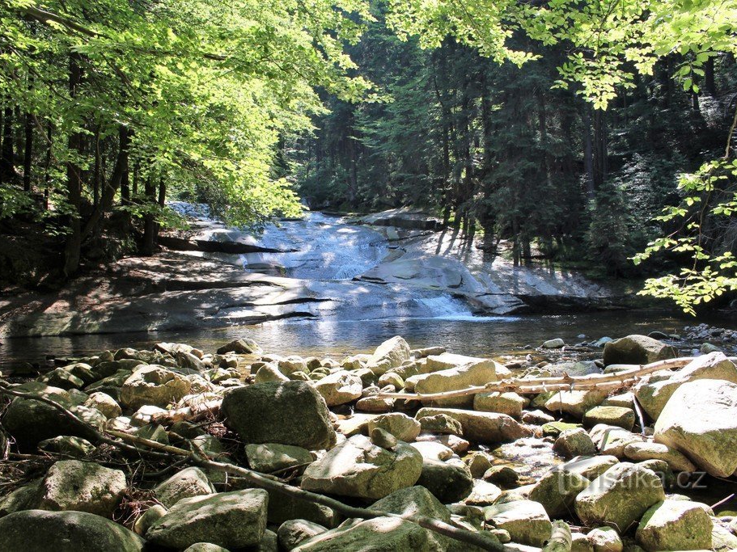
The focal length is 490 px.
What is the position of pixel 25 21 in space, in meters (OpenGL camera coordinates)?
(-6.49, 4.82, -9.30)

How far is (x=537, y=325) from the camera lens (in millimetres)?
13910

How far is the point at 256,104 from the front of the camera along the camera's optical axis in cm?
1242

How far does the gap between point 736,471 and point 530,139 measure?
63.3 feet

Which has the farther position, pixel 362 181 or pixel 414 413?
pixel 362 181

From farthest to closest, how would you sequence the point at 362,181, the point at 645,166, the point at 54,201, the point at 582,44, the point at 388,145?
the point at 362,181 > the point at 388,145 > the point at 645,166 > the point at 54,201 > the point at 582,44

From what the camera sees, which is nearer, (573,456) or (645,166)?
(573,456)

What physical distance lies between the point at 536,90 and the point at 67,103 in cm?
1988

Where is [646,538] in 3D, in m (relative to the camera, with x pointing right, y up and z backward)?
(1.66, -1.57, -2.96)

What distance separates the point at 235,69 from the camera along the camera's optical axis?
5.63 metres

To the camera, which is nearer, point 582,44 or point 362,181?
point 582,44

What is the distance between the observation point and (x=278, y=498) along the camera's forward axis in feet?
10.2

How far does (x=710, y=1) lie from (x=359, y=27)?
16.4ft

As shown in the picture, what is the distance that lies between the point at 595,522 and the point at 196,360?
5.77 m

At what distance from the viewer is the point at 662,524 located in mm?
2943

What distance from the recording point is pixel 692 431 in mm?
3739

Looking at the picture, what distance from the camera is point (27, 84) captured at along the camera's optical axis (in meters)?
6.35

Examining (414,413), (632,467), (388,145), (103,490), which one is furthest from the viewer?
(388,145)

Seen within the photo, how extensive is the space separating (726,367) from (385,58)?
3713 cm

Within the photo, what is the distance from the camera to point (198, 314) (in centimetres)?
1497

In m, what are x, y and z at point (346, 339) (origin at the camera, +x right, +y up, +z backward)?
(-0.53, -1.54, -11.93)

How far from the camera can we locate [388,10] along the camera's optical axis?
21.8 feet

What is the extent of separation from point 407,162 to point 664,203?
1471cm
